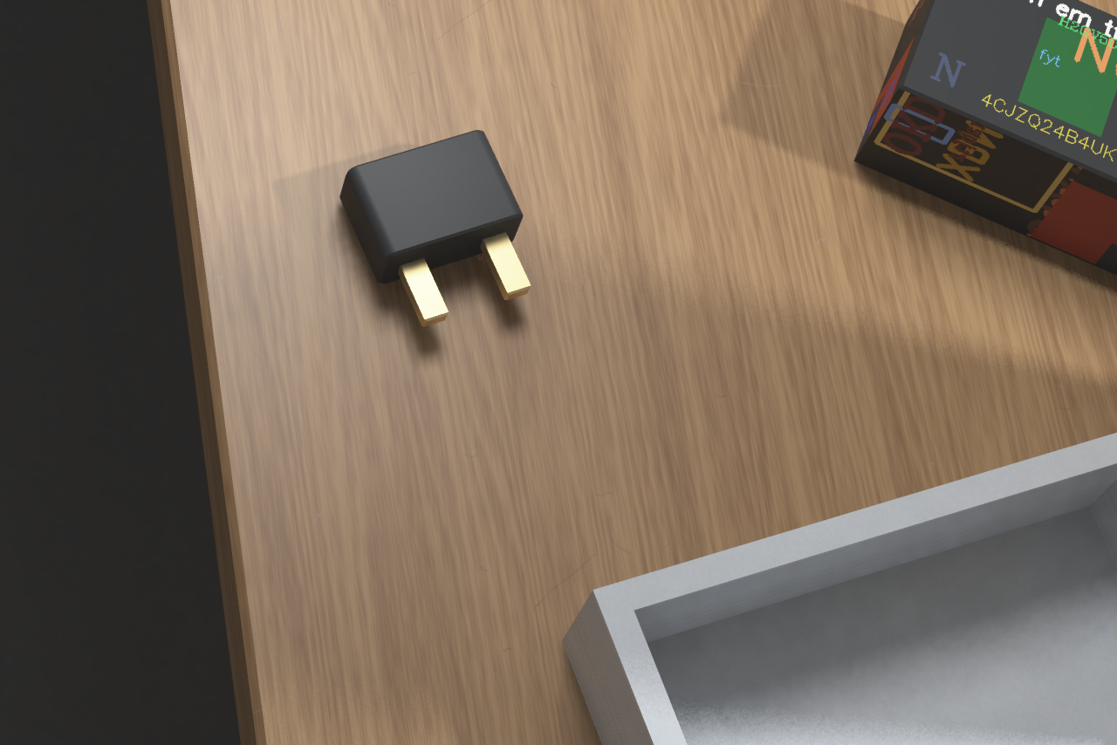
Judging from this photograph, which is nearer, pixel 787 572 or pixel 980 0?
pixel 787 572

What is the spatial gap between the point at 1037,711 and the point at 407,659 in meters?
0.15

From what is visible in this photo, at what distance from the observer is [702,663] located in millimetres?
686

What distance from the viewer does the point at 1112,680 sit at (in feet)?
2.31

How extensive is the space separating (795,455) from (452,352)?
0.09 m

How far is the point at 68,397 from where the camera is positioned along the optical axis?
1.41 meters

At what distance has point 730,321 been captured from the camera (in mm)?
728

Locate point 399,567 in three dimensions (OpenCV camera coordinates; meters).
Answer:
(-0.037, 0.046, 0.684)

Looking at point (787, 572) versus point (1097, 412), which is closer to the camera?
point (787, 572)

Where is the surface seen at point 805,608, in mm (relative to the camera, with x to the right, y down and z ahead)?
(59, 56, 697)

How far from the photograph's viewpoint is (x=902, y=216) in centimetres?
75.0

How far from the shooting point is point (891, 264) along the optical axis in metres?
0.74

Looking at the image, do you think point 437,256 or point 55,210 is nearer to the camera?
point 437,256

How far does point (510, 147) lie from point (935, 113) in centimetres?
10.6

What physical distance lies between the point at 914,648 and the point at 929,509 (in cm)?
4.0

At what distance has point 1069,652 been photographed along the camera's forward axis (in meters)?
0.71

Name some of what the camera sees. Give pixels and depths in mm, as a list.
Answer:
- charger (435, 217): 704 mm

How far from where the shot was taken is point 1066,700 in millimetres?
700
